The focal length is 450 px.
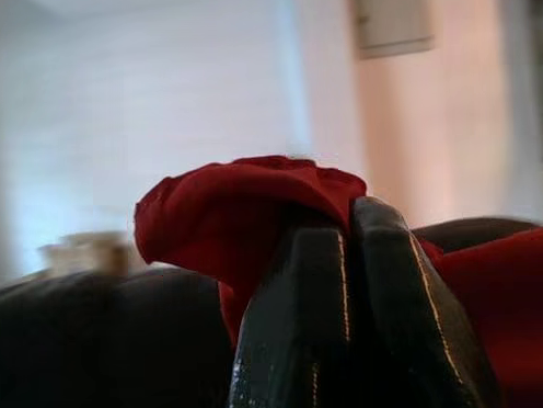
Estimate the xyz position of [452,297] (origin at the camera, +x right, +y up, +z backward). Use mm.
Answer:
(26, -13, -63)

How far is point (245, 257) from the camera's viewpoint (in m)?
0.095

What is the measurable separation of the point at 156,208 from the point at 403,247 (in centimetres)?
5.4

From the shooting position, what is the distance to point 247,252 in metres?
0.095

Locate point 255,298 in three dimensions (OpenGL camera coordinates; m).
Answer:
(-0.002, -0.014, -0.067)

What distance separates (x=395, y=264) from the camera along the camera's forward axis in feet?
0.213

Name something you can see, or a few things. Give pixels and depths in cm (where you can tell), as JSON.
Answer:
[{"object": "dark sofa", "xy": [73, 363]}, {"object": "pillow", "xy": [244, 204], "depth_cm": 9.0}]

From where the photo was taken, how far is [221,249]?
9.5cm

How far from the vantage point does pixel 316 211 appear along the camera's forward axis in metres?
0.086

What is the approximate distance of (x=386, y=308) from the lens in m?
0.059

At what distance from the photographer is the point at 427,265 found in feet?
0.215

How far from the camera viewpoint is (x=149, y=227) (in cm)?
9.6
